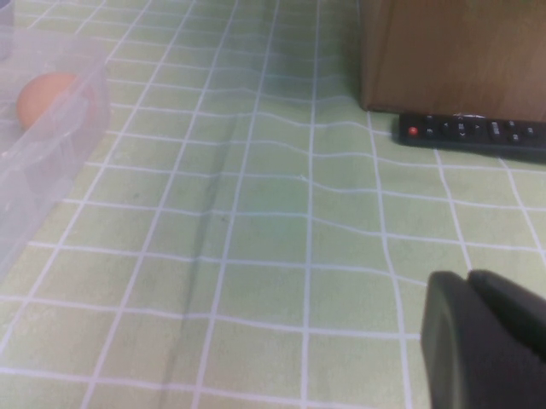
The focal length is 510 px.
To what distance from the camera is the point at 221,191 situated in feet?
1.149

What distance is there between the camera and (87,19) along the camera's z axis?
565 mm

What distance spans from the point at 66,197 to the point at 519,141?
0.328m

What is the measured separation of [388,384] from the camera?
0.242 m

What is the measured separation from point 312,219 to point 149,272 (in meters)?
0.107

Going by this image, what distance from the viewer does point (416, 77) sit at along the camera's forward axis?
0.412 metres

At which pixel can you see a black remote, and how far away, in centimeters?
[468, 131], 40.2 centimeters

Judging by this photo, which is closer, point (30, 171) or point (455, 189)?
point (30, 171)

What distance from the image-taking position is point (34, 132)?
0.308 meters

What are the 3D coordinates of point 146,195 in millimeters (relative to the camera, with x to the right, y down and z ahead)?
(-80, -10, 345)

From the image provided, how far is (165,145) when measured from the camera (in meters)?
0.390

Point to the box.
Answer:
(50,163)

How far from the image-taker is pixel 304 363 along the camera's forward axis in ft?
0.819

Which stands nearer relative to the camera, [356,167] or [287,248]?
[287,248]

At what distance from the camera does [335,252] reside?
0.308m

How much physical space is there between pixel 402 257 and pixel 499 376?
25.0cm

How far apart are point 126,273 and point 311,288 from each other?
0.105 metres

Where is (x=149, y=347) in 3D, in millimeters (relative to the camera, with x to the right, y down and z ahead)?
(-57, 68, 255)

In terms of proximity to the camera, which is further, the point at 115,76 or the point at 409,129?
the point at 115,76
